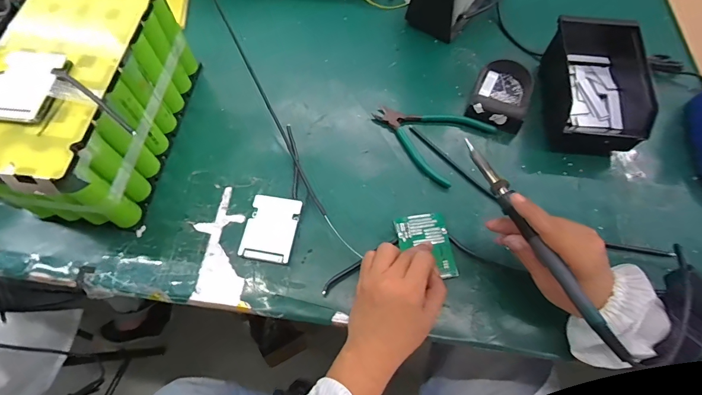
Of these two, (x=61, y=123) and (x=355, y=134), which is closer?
(x=61, y=123)

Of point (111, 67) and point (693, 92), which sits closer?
point (111, 67)

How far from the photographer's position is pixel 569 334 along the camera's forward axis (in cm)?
41.3

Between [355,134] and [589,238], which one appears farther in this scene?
[355,134]

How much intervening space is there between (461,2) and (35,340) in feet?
2.825

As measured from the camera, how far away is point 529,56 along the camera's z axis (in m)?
0.572

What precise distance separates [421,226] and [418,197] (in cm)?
4.4

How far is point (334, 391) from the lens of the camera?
1.217ft

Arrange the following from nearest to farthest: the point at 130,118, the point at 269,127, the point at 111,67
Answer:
the point at 111,67 → the point at 130,118 → the point at 269,127

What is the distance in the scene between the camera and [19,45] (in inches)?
15.97

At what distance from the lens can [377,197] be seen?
49.3cm

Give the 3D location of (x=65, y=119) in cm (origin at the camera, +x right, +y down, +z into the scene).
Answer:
(-27.6, -7.5, 37.0)

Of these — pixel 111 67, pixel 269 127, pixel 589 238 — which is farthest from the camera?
pixel 269 127

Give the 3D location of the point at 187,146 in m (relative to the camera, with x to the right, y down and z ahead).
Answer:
(-0.223, -0.069, 0.518)

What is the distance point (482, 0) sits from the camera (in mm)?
606

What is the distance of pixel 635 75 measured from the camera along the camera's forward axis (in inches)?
19.94

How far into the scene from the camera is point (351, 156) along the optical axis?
0.516m

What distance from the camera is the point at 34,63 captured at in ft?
1.253

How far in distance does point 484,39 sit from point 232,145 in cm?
41.4

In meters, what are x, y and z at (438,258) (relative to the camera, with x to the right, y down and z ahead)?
(0.103, 0.072, 0.449)

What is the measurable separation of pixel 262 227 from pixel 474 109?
31.9 centimetres

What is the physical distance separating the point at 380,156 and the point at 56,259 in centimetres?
41.3

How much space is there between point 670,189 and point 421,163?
0.325 m
